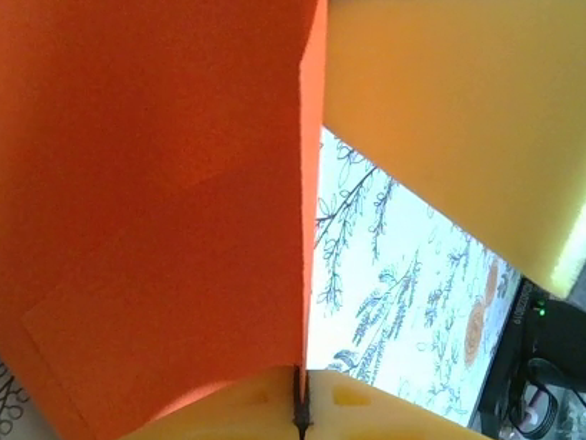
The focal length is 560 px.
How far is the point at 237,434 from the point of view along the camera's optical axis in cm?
7.1

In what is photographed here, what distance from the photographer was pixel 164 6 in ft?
0.253

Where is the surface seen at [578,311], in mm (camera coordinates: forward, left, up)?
(395, -201, -64)

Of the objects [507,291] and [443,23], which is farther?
[507,291]

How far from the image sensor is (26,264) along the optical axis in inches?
3.02

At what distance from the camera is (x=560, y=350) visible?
390mm

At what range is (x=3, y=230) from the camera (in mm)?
73

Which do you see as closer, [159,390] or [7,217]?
[7,217]

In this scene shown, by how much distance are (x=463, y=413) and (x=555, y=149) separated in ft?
0.964

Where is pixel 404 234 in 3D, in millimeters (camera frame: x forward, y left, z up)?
(205, -41, -5)

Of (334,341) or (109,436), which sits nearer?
(109,436)

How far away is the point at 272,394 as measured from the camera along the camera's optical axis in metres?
0.082

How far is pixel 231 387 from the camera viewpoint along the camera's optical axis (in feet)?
0.275

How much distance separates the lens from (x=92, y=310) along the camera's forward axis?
87 millimetres

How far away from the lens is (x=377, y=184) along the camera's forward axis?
0.179 m

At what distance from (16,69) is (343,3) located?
0.136 feet

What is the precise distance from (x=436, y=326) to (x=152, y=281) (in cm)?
18.5

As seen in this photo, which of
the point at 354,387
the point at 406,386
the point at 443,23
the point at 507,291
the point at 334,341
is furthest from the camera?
the point at 507,291

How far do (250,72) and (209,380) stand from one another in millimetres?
56

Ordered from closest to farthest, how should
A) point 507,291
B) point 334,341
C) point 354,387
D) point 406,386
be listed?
point 354,387 < point 334,341 < point 406,386 < point 507,291

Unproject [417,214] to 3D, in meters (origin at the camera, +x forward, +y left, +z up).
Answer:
(0.214, -0.048, 0.002)

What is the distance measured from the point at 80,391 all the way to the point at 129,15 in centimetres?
5.8

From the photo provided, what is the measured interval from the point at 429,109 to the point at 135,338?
6.1cm
